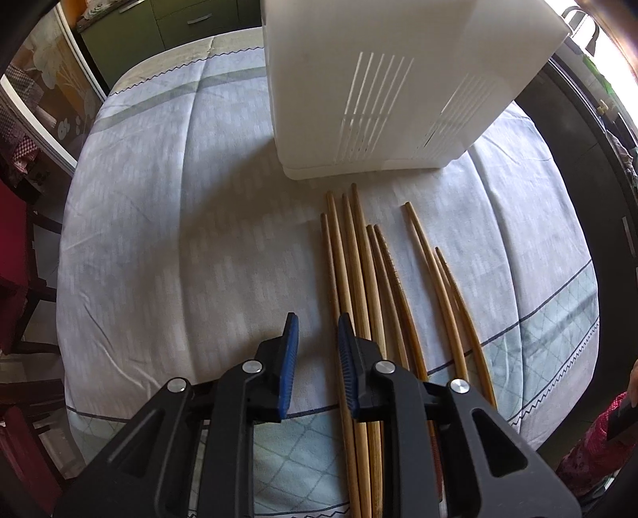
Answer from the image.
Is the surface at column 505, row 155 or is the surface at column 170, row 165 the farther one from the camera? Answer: the surface at column 505, row 155
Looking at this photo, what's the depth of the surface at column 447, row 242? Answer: 15.6 cm
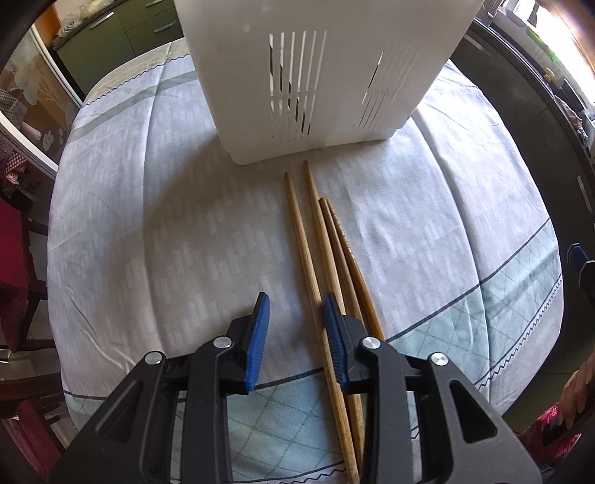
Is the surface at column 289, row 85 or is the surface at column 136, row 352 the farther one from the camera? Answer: the surface at column 136, row 352
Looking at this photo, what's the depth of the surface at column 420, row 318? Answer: 13.4 cm
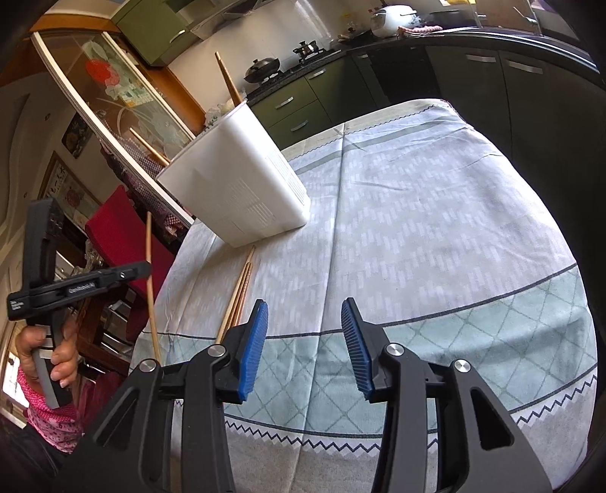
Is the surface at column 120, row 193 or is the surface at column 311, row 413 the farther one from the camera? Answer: the surface at column 120, row 193
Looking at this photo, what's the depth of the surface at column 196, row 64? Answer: 148.9 cm
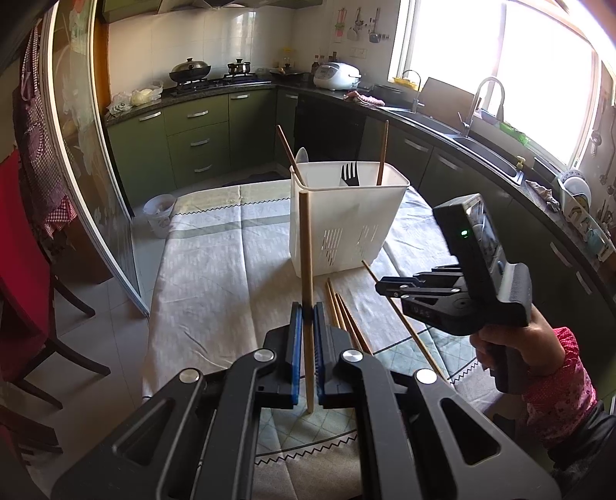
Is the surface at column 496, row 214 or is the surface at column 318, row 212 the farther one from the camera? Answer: the surface at column 496, row 214
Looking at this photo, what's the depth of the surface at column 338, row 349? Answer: 8.7 cm
